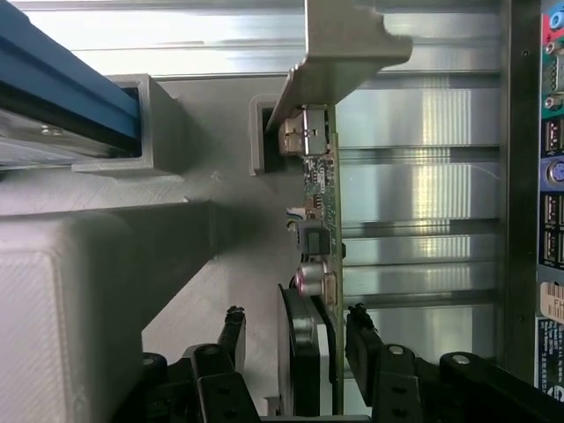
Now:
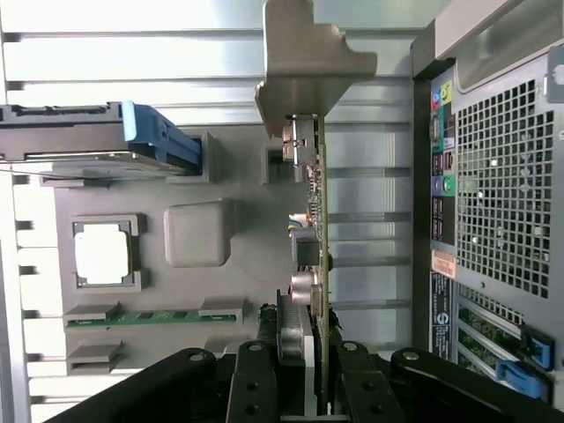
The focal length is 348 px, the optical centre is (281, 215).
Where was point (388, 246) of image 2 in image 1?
[458, 274]
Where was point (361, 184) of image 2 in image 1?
[412, 175]
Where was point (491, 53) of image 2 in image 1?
out of view
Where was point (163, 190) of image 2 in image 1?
[91, 187]
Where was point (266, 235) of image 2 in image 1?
[262, 259]
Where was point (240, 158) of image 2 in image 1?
[217, 132]
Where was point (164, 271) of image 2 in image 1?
hidden
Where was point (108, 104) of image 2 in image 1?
out of view
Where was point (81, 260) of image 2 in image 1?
out of view
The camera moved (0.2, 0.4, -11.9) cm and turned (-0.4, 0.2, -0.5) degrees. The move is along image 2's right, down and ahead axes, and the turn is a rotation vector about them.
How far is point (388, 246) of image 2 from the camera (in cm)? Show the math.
Match in image 1: (458, 274)
Lens distortion: small
With the camera's turn undone = (458, 274) rotated by (0.4, -0.2, 0.5) degrees = (456, 273)
Parallax in x = 456 − 388 = 68 px
Pixels from centre = 456 − 281 = 175 px
Depth = (focal length × move right − pixels from centre × move ahead) / parallax = (348 × 0.2 − 175 × (-11.9)) / 68 = (69.6 − (-2082.5)) / 68 = 2152.1 / 68 = 31.6 cm
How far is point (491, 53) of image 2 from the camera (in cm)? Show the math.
Match in image 1: out of view, so can't triangulate
Depth ≈ 22.2 cm
